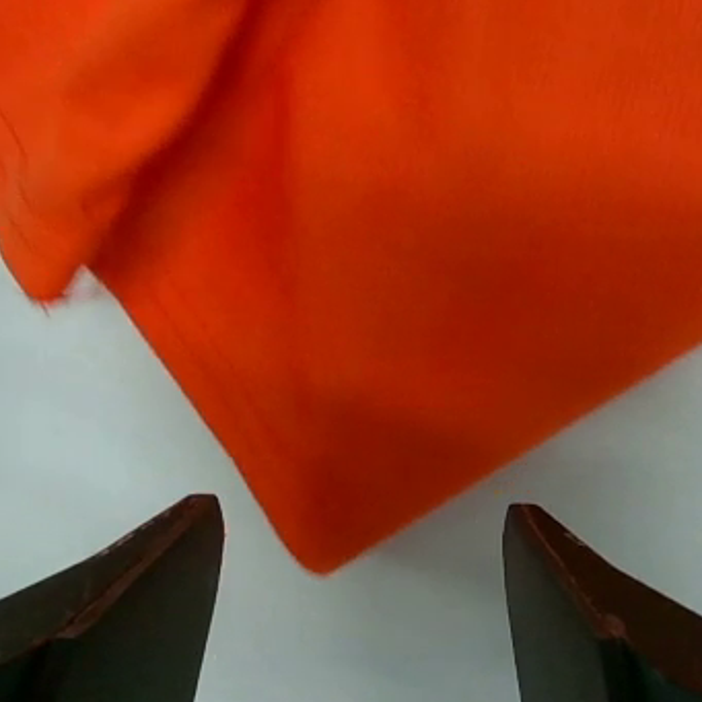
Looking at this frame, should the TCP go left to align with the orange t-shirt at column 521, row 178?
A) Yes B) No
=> B
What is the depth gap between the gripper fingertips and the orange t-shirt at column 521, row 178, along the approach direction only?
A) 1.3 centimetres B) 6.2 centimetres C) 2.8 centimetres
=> B
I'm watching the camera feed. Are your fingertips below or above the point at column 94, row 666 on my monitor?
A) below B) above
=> B
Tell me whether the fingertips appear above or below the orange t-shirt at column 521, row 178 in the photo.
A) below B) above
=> A
